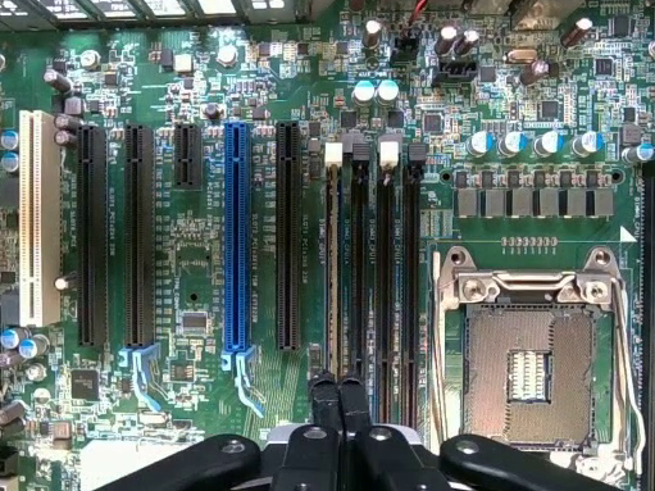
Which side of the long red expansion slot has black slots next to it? The long coloured slot is blue, not red, and it has black slots on both sides.
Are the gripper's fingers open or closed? Closed, with the tips together
Length of the straight line joining the white latch @ (332, 154) and the green motherboard @ (208, 105) in centimetres? Use a full sentence. In the real scene, the white latch @ (332, 154) and the green motherboard @ (208, 105) are separated by 5.8 cm, point to point.
I'm wondering how far the spot @ (333, 272) is from the square silver processor socket @ (528, 362). Report lengths in centimetres. Reply in plain English. Straight-line distance, the square silver processor socket @ (528, 362) to the spot @ (333, 272): 8.5 cm.
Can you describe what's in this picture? A black gripper is held over a green circuit board with black, blue and cream slots, many small components and a square metal-framed processor socket on the right.
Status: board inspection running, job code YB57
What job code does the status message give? YB57
